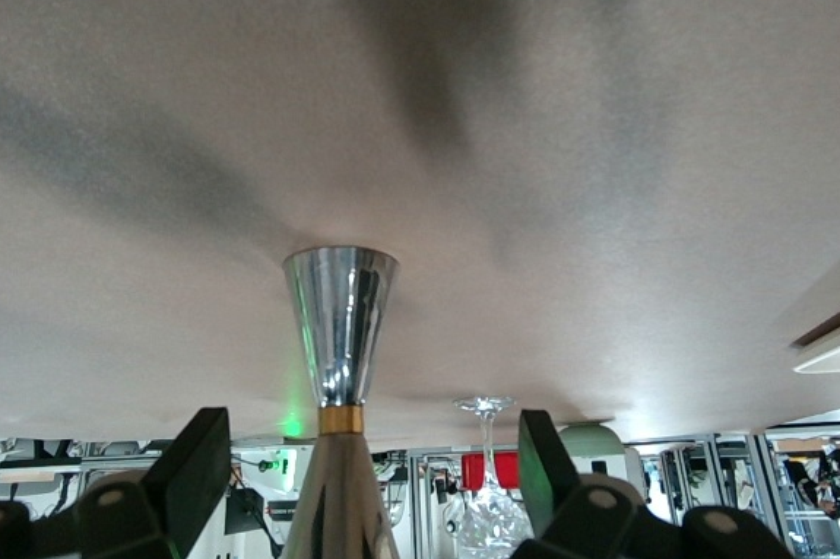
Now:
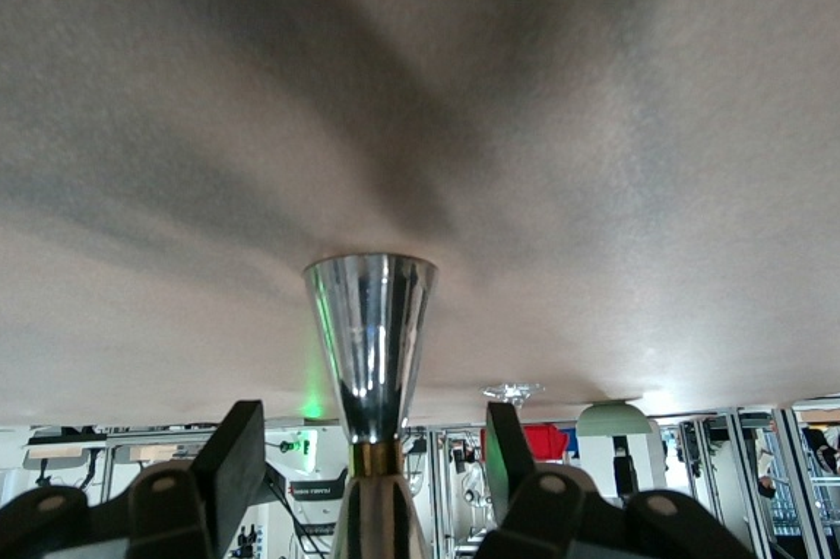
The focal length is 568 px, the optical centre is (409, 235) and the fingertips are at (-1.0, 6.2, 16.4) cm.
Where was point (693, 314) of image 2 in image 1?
[658, 319]
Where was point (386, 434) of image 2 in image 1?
[350, 399]
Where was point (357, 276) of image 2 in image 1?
[328, 265]
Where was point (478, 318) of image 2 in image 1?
[443, 319]
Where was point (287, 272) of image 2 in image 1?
[267, 263]
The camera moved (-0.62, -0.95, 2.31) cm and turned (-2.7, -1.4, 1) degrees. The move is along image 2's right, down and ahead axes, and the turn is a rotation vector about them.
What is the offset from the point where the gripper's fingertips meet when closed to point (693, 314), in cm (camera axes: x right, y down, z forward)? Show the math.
Same point in image 1: (658, 319)
Lens distortion: small
Without the rotation = (658, 319) rotated by (2.7, 1.4, -1) degrees = (674, 288)
Parallax in y = 288 - 314 = -26 px
Pixels from centre = 288 - 235 = 53 px
Depth = (focal length * move down - pixels from centre * move ahead) / parallax = (568 * (-0.95) - 53 * 2.31) / (-26) = (-539.6 - 122.43) / (-26) = -662.03 / (-26) = 25.5 cm
Right of the camera ≈ 12.9 cm
Down from the camera ≈ 3.6 cm
Offset = (right, down, depth) - fingertips = (12.9, 3.6, 25.5) - (-1.0, 6.2, 16.4) = (13.9, -2.6, 9.1) cm
Between the fingers? no
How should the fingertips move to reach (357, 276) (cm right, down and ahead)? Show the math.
Same point in image 1: (328, 265)
Lens distortion: small
Without the rotation = (328, 265) rotated by (2.7, 1.4, -1) degrees = (343, 239)
Parallax in y = 239 - 276 = -37 px
Pixels from centre = 239 - 235 = 4 px
Depth = (focal length * move down - pixels from centre * move ahead) / parallax = (568 * (-0.95) - 4 * 2.31) / (-37) = (-539.6 - 9.24) / (-37) = -548.84 / (-37) = 14.8 cm
Right of the camera = (x - centre x) * depth / focal length = (357 - 409) * 14.8 / 568 = -1.4 cm
Down from the camera = (y - centre y) * depth / focal length = (276 - 235) * 14.8 / 568 = 1.1 cm
Offset = (right, down, depth) - fingertips = (-1.4, 1.1, 14.8) - (-1.0, 6.2, 16.4) = (-0.4, -5.1, -1.6) cm
Between the fingers? no
